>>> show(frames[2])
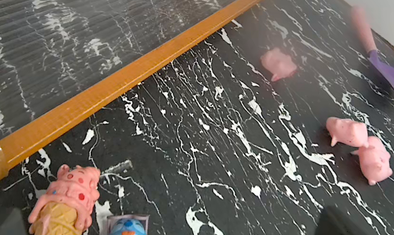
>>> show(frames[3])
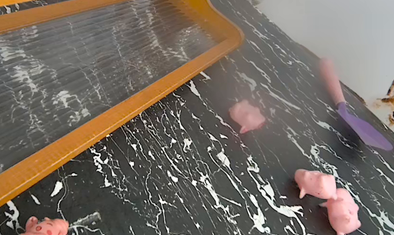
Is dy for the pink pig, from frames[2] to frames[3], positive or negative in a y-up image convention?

negative

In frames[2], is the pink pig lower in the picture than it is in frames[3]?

no

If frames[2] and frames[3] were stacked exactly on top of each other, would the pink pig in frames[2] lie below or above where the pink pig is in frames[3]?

above

